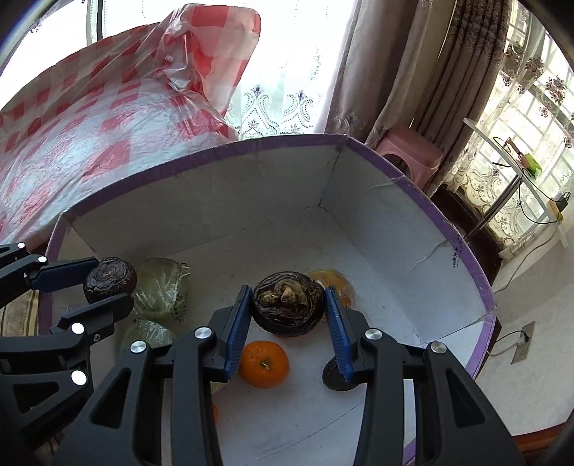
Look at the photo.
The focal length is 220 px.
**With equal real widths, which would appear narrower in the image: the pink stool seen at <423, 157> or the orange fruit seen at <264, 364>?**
the pink stool

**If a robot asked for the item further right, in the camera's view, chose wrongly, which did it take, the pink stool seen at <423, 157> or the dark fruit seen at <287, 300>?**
the dark fruit

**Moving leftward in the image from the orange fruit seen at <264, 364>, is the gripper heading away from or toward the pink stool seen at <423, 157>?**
away from

